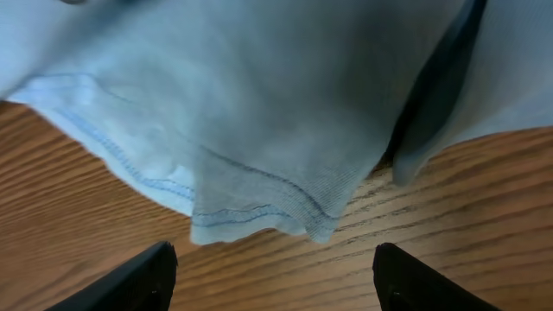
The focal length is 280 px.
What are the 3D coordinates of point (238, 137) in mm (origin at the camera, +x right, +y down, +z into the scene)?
(-13, -6, 106)

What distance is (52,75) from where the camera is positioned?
112mm

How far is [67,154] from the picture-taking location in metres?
0.14

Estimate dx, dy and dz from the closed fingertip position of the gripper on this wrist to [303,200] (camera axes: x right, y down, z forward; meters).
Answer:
(0.012, -0.016, 0.021)

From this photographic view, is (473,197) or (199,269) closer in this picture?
(473,197)

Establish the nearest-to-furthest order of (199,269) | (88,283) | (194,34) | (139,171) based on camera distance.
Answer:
(194,34), (139,171), (199,269), (88,283)

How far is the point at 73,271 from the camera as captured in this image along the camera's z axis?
0.622 ft

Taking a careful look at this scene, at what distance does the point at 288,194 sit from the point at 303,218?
0.01 m

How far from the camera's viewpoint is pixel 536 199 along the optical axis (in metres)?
0.11

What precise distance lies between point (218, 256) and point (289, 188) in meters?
0.07

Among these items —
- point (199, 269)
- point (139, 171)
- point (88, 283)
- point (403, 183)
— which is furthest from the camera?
point (88, 283)

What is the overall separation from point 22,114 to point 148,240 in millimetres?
88

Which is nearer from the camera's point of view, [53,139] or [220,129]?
[220,129]

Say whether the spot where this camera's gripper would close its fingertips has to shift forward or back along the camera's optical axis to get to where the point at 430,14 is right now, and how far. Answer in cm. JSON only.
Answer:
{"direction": "back", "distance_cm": 1.9}

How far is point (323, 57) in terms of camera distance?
0.09m

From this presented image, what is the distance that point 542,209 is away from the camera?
0.11m

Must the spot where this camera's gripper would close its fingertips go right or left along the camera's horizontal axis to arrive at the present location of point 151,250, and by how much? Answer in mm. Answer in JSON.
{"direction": "left", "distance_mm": 36}

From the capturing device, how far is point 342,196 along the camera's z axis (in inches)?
4.43

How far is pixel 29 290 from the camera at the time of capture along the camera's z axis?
8.40 inches

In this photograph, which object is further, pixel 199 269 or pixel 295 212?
pixel 199 269

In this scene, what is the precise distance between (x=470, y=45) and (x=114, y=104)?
0.414 feet

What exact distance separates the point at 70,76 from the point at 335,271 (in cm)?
14.9

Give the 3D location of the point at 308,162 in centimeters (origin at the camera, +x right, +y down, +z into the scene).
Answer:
(1.3, 0.3, 10.6)

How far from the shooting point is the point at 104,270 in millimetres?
182

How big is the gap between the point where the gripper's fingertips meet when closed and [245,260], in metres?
0.06

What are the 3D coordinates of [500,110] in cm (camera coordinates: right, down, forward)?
(6.6, -1.3, 8.1)

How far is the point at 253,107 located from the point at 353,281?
106 mm
